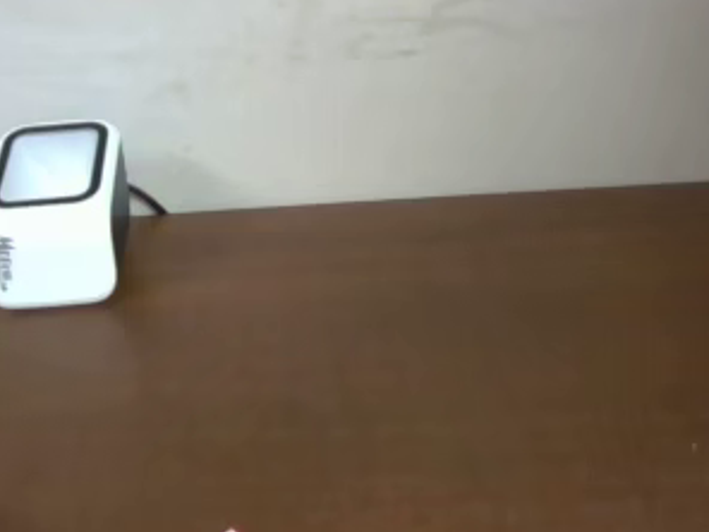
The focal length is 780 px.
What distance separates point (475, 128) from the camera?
2.035 feet

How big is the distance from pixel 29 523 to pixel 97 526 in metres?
0.03

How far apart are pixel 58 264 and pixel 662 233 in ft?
1.35

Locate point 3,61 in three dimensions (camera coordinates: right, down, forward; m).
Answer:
(-0.264, -0.154, 0.565)

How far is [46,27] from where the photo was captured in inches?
21.89

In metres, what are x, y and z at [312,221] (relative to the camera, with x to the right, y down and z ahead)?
(-0.034, -0.034, 0.603)

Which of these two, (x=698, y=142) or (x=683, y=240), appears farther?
(x=698, y=142)

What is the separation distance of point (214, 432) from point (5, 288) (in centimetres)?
19.6

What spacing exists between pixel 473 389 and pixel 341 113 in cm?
27.6

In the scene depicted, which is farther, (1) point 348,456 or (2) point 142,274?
(2) point 142,274

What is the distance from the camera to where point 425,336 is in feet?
1.49

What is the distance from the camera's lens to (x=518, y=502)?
1.106 feet

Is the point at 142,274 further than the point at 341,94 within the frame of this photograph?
No

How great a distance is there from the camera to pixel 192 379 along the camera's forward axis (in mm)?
421

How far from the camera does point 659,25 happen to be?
59.6 centimetres

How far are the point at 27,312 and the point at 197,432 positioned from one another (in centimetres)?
18.2

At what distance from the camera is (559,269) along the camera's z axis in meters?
0.52

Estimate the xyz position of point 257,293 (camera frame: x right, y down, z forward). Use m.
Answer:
(-0.064, 0.018, 0.507)

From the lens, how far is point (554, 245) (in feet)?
1.83

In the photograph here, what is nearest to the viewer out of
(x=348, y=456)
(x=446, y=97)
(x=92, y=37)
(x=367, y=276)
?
(x=348, y=456)

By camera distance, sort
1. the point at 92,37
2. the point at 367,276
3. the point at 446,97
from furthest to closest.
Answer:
the point at 446,97 > the point at 92,37 > the point at 367,276

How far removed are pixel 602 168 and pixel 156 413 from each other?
41.7 cm

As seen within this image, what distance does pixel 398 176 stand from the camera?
633 millimetres
